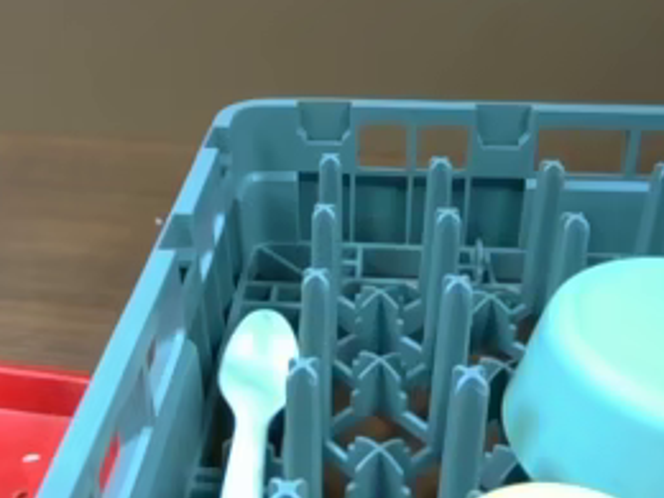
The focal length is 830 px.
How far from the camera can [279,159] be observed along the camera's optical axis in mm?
451

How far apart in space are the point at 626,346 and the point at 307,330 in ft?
0.500

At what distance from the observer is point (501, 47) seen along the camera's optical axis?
0.591m

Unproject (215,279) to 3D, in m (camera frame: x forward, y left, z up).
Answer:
(0.382, 0.054, -0.014)

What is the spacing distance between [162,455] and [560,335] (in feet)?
0.465

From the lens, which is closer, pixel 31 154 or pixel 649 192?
pixel 649 192

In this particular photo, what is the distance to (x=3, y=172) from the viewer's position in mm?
604

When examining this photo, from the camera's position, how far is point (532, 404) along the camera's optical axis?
294 millimetres

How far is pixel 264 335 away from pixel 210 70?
327 millimetres

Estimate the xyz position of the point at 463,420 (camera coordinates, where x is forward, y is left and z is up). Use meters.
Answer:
(0.267, -0.040, -0.053)

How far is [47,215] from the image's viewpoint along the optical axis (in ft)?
1.789

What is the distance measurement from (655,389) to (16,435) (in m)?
0.261

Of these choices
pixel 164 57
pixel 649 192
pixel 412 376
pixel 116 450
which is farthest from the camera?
pixel 164 57

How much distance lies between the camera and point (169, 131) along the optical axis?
653 mm

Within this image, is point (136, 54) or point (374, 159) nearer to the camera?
point (374, 159)

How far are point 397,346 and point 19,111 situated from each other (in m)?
0.416

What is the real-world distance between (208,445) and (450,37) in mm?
367

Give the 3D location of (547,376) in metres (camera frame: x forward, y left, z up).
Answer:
(0.288, -0.072, -0.042)

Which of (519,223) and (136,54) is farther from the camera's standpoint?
(136,54)

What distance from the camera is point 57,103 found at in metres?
0.651

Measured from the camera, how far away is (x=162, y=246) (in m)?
0.314

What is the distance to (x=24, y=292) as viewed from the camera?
466 millimetres

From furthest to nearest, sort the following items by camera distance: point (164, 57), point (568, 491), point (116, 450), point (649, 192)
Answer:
1. point (164, 57)
2. point (649, 192)
3. point (116, 450)
4. point (568, 491)
